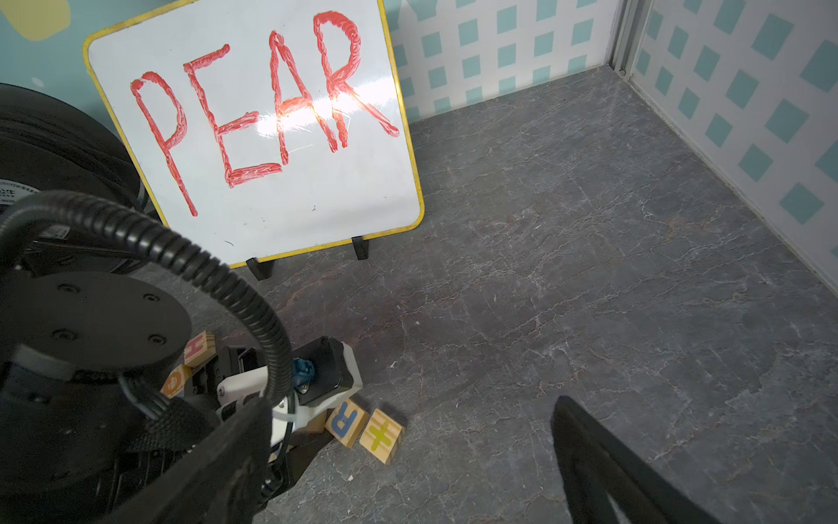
1. To put the block at <382, 433> at the whiteboard at <196, 62>, which way in the frame must it move? Answer with up or down.
Up.
2. right or left: where does the whiteboard at <196, 62> have to go to get to the block at <382, 433>?
Right.
3. So the gripper opens to 5.2 cm. Is the block at <382, 433> too wide for it? Return a boolean.
False
